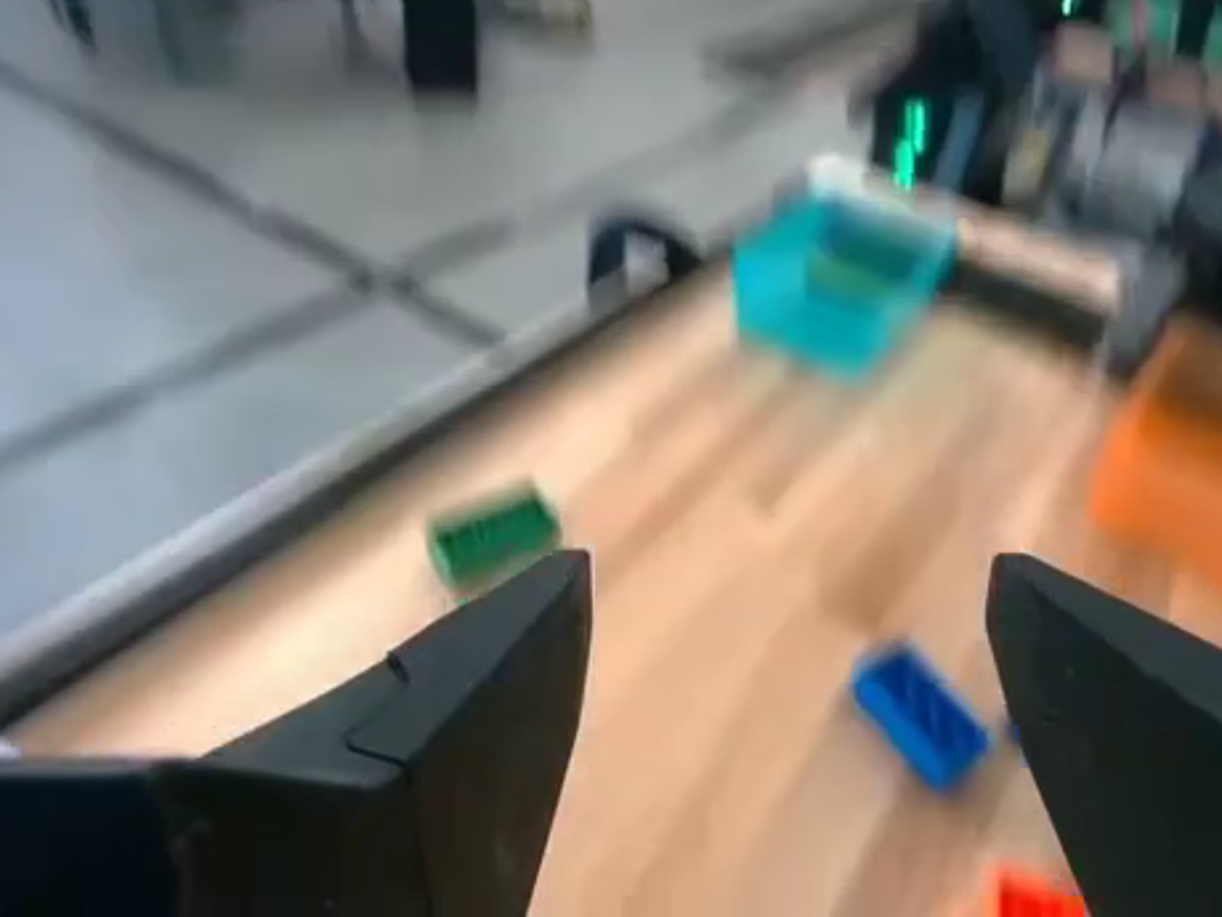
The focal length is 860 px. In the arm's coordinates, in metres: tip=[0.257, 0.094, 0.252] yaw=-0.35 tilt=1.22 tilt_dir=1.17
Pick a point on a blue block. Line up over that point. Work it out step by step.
Blue block: at (901, 695)
Where the gripper would land: below the picture
Error right in the picture ≈ 0.103 m
Error up in the picture ≈ 0.161 m
Picture right, in the arm's axes = (cos(yaw), sin(yaw)) = (cos(-0.35), sin(-0.35)) = (0.939, -0.343)
Picture up, in the arm's axes = (-sin(yaw), cos(yaw)) = (0.343, 0.939)
Move = error right × picture right + error up × picture up = 0.103 × (0.939, -0.343) + 0.161 × (0.343, 0.939) = (0.152, 0.116) m
New position = tip + move = (0.257, 0.094) + (0.152, 0.116) = (0.409, 0.210) m
Distance to move = √(0.152² + 0.116²) = 0.191 m
Lined up before the move (within 0.02 m)? 0.191 ≥ 0.02, so no
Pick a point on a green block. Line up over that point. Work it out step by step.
Green block: at (506, 530)
Where the gripper would land: below the picture
Error right in the picture ≈ -0.097 m
Error up in the picture ≈ 0.241 m
Picture right, in the arm's axes = (cos(yaw), sin(yaw)) = (cos(-0.35), sin(-0.35)) = (0.939, -0.343)
Picture up, in the arm's axes = (-sin(yaw), cos(yaw)) = (0.343, 0.939)
Move = error right × picture right + error up × picture up = -0.097 × (0.939, -0.343) + 0.241 × (0.343, 0.939) = (-0.008, 0.260) m
New position = tip + move = (0.257, 0.094) + (-0.008, 0.260) = (0.249, 0.354) m
Distance to move = √((-0.008)² + 0.260²) = 0.260 m
Lined up before the move (within 0.02 m)? 0.260 ≥ 0.02, so no
